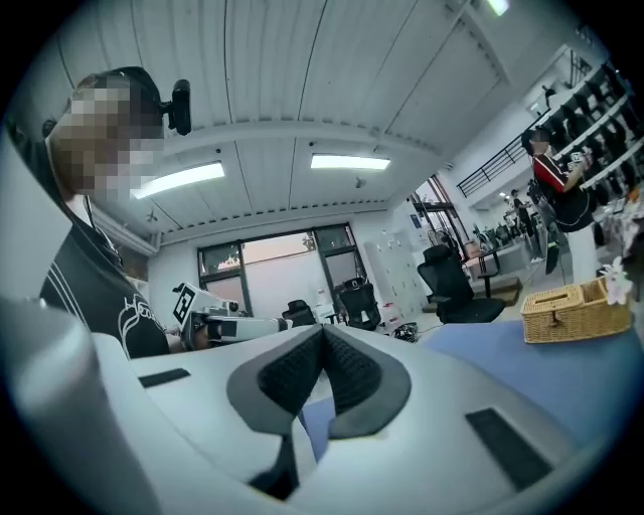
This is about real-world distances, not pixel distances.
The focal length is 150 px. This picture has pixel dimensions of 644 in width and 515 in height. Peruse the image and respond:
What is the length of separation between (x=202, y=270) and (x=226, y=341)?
3.69 meters

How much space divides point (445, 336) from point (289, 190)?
2.88m

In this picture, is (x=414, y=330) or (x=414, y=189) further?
(x=414, y=189)

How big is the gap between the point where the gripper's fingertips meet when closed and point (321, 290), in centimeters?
268.4

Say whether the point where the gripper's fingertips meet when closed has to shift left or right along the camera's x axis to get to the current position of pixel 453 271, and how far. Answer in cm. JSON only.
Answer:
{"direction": "right", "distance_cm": 140.3}

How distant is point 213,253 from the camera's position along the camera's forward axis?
2980 millimetres

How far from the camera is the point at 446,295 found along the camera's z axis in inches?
51.17

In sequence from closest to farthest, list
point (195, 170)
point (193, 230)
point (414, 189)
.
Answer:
point (195, 170)
point (193, 230)
point (414, 189)

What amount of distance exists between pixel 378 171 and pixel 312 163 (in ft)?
5.51

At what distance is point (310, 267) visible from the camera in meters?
3.45

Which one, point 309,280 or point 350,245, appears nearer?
point 309,280

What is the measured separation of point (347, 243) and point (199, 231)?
11.254 ft

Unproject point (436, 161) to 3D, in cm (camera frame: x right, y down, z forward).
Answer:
(226.1, -184.4, 238.1)

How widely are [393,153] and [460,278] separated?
229.4 centimetres

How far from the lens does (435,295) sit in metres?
1.35

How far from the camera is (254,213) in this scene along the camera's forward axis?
299.7 centimetres

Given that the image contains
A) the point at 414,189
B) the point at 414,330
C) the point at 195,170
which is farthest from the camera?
the point at 414,189

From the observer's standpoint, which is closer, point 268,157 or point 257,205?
point 268,157

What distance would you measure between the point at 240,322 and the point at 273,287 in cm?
318.9

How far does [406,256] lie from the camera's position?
3.17 metres

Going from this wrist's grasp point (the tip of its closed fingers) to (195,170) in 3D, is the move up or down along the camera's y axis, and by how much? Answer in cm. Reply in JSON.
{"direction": "up", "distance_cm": 93.2}

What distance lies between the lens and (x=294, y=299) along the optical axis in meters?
3.12

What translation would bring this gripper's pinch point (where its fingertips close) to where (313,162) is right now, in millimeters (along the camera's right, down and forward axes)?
(-127, -1168, 1607)

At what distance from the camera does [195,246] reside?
110.02 inches

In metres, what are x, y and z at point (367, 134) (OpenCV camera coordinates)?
(0.591, -1.611, 1.717)

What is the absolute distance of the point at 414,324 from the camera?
217.3 centimetres

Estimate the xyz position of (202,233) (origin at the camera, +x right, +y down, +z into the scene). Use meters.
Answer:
(-2.495, -0.383, 2.618)
